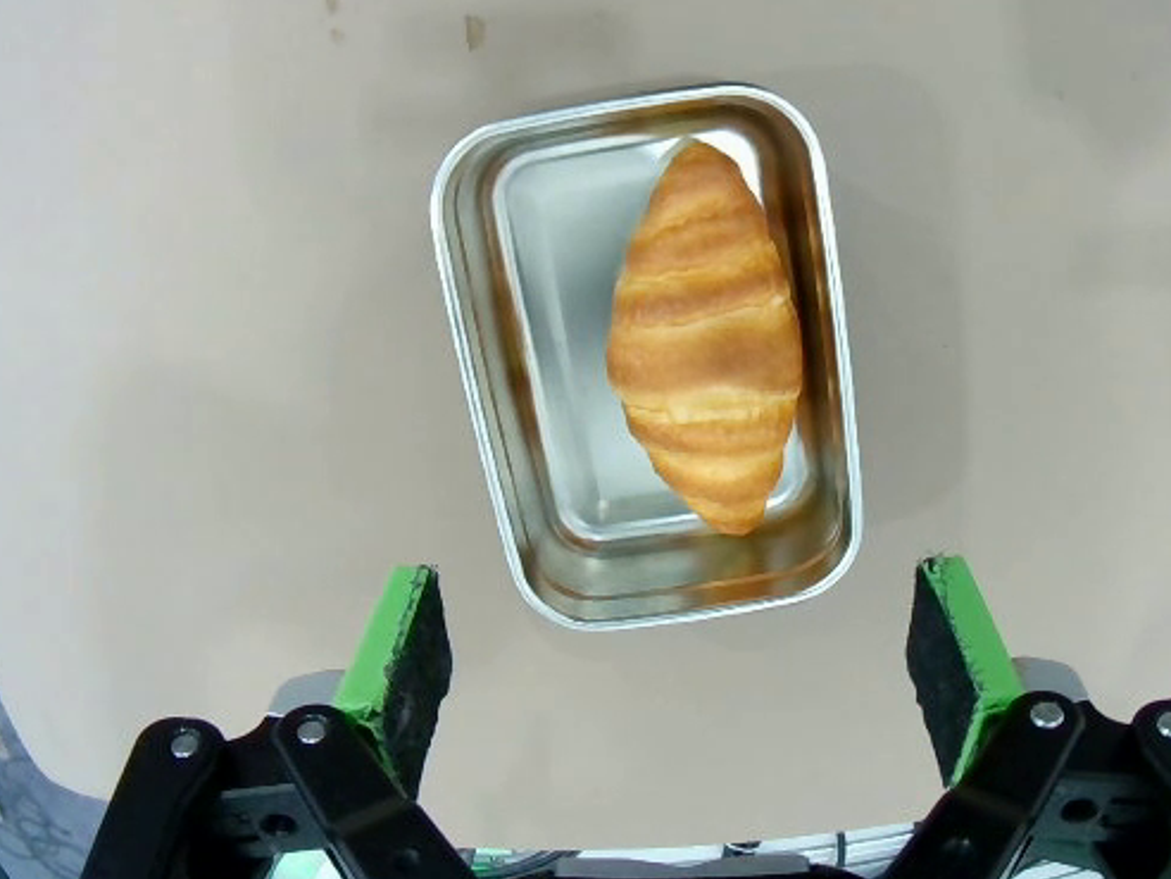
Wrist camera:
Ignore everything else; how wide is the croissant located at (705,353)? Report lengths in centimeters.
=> ~6.5 cm
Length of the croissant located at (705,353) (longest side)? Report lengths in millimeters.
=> ~138 mm
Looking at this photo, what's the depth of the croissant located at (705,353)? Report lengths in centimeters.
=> ~28.8 cm
